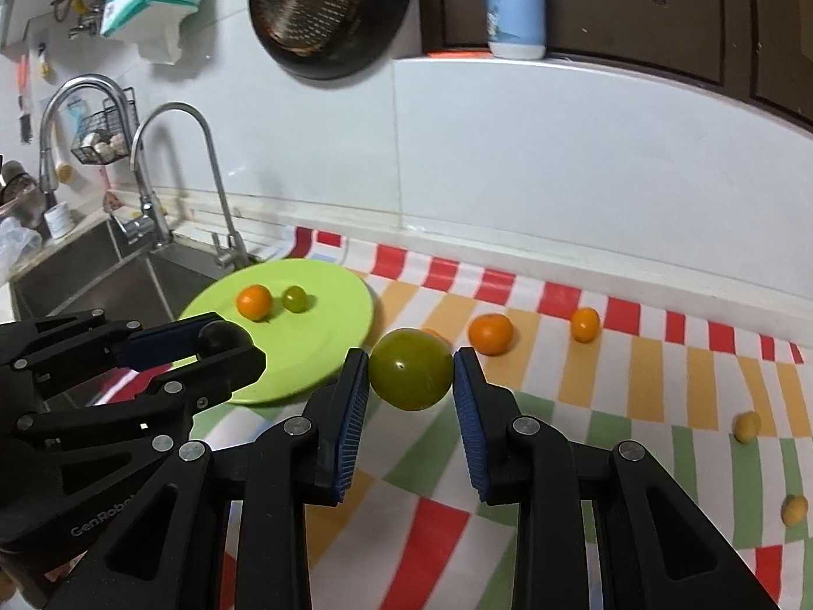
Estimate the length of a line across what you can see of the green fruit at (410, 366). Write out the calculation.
Physical span: about 2.8 cm
Endpoints: (410, 328), (410, 410)
Span in the image = 410 - 328 = 82 px
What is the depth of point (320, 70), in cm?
36.0
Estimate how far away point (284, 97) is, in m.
0.42
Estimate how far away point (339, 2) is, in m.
0.28
